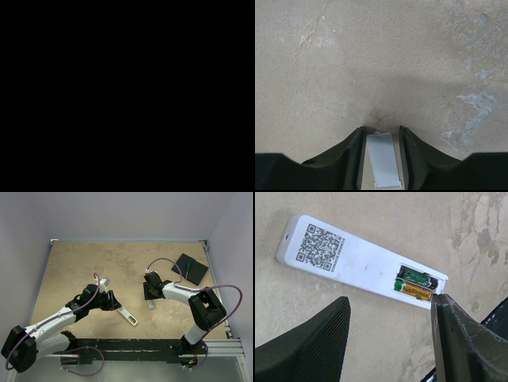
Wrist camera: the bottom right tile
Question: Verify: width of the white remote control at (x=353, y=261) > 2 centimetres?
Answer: Yes

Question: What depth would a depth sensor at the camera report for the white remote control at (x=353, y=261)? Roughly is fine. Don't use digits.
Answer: Twenty-three centimetres

